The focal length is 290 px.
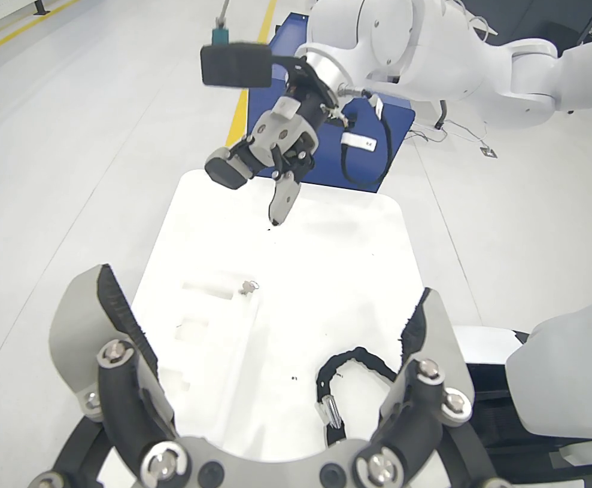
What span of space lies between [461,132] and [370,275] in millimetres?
2603

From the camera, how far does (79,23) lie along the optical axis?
114.10 inches

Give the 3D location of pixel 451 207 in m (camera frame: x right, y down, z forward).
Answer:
(1.010, -0.237, 1.953)

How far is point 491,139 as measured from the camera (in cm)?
270.2

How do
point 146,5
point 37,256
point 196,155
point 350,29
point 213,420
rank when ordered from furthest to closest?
point 146,5
point 196,155
point 37,256
point 213,420
point 350,29

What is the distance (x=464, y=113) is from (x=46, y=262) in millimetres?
3527

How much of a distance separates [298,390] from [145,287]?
0.324 meters

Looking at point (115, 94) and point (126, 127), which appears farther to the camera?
point (115, 94)

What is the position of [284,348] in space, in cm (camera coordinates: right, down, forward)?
(-2.0, 18.8, 49.9)

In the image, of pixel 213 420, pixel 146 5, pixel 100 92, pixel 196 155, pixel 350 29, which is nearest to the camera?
pixel 350 29

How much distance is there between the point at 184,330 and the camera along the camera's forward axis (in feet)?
1.509

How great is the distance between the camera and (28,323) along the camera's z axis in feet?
3.169

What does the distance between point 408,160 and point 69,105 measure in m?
2.452

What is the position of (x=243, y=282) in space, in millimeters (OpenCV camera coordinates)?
(-97, 72, 527)

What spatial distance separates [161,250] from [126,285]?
742 mm

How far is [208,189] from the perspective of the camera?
0.733 meters

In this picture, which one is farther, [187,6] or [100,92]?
[187,6]

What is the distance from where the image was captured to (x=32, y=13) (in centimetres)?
294.4

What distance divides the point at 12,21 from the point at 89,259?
3603 millimetres

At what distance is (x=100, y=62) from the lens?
2.383m

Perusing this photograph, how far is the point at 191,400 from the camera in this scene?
385 mm

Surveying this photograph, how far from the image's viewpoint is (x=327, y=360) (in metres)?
0.500

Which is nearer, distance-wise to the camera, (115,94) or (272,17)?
(115,94)
